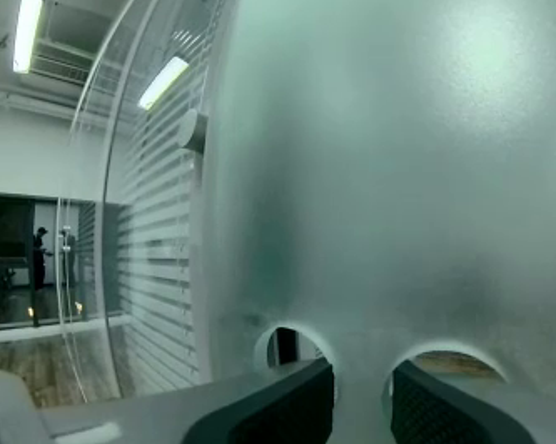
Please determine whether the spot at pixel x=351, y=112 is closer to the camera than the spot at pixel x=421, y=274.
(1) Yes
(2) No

2

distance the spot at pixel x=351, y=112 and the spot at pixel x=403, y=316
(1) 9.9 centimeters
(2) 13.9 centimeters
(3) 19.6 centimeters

1

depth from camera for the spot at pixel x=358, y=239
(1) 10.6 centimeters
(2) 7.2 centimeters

1

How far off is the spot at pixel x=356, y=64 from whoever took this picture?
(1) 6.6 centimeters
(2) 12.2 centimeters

2

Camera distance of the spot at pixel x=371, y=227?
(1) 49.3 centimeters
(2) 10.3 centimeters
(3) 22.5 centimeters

2

